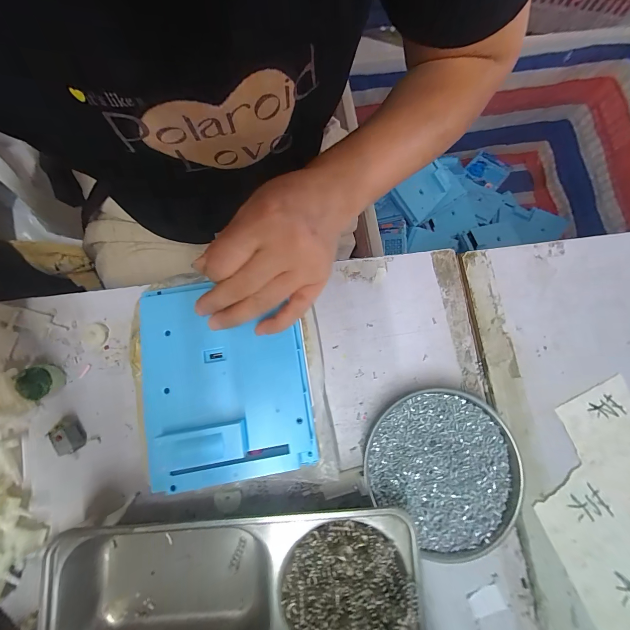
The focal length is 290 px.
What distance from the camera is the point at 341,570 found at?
0.221 metres

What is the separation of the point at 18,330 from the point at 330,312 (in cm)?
30.8

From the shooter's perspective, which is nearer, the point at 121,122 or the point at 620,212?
the point at 121,122

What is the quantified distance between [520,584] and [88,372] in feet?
1.464

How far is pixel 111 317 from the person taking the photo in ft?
0.948

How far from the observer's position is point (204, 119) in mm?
180

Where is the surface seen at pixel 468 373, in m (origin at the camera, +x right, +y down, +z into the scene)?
(0.156, 0.059, 0.291)

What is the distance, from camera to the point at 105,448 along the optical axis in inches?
10.60

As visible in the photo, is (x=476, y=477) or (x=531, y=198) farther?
(x=531, y=198)

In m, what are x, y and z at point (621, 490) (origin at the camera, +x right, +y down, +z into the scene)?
(0.284, 0.163, 0.266)

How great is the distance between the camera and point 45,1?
12.9cm

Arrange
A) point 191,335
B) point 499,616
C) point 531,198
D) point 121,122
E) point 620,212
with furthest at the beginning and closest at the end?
point 531,198 > point 620,212 > point 499,616 > point 191,335 > point 121,122

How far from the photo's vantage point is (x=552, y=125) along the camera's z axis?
97.6cm

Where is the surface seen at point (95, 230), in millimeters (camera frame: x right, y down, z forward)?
(-276, -106, 361)

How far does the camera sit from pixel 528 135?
1.045 meters

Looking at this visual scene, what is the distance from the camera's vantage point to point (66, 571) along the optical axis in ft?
0.729

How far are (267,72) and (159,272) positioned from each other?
0.264 m

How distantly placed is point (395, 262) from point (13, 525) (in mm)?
422

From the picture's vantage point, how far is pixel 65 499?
26.3 cm

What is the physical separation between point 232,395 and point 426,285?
0.220 meters

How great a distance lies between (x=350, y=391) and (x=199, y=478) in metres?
0.148

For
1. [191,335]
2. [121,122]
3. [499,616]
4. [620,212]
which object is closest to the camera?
[121,122]

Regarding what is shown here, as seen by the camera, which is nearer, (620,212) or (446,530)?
(446,530)
